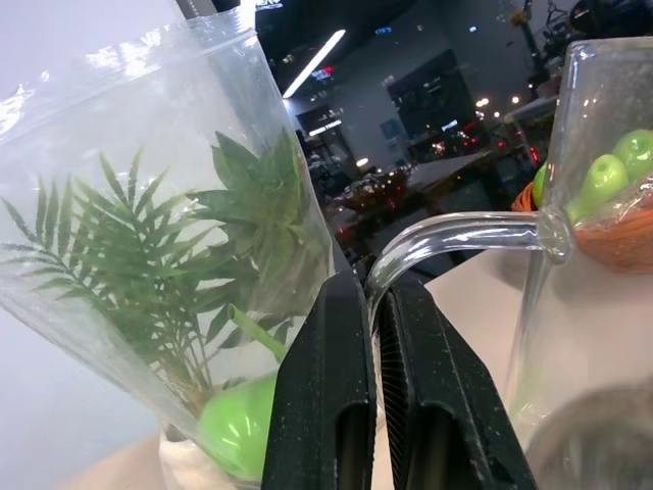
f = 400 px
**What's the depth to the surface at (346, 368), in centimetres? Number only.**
6.3

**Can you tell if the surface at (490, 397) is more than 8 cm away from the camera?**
No.

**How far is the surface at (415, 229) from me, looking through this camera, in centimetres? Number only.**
8.4

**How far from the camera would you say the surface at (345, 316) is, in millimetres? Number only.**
73

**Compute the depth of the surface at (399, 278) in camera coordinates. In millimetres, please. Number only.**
85

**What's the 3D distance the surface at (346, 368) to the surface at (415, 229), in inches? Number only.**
1.4

